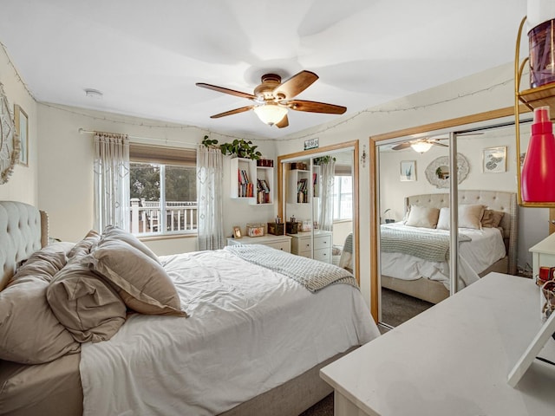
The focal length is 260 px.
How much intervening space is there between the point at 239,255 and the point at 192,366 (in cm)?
142

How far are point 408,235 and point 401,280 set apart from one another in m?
0.51

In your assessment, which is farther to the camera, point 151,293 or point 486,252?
point 486,252

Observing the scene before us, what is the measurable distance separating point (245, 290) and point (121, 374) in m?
0.78

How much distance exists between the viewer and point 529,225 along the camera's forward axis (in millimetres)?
2018

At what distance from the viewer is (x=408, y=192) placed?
2.77 m

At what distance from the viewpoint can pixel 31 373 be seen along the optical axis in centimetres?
99

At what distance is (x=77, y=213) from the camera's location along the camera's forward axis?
3.03 meters

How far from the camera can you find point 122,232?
74.9 inches

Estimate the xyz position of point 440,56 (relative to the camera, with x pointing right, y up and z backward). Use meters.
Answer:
(1.19, 1.10, -1.93)

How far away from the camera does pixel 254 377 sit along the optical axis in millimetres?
1415

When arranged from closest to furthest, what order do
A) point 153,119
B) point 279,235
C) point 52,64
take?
1. point 52,64
2. point 153,119
3. point 279,235

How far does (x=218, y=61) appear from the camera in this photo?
1.96 m

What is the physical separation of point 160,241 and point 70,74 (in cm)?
207

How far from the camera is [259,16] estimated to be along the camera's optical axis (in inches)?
58.9

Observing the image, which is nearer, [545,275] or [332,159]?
[545,275]

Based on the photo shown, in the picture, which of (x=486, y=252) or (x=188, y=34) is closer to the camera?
(x=188, y=34)

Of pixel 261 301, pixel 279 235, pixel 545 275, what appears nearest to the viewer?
pixel 545 275

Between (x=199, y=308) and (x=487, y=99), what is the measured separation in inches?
105

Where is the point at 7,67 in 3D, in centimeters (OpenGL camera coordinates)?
(-194, 101, -190)

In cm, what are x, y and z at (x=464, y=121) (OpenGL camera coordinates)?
(160, 74, -227)

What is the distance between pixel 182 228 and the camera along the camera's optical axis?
3811 mm

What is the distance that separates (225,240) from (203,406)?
2830mm
